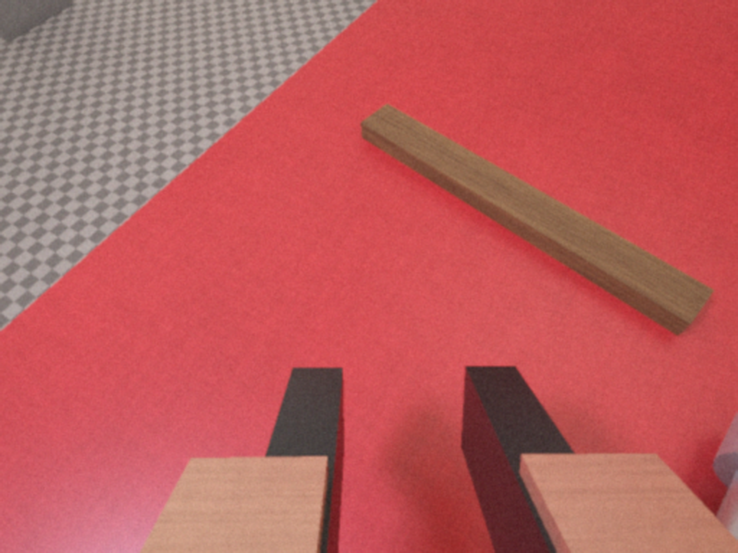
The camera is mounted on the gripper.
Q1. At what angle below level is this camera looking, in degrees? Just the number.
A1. 56

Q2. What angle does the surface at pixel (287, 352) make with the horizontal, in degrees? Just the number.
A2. 0

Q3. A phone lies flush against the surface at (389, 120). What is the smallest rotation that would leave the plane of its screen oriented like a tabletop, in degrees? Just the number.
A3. 0

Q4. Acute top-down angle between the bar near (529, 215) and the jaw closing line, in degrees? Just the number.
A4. 45

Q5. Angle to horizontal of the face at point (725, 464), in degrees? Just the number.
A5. 90

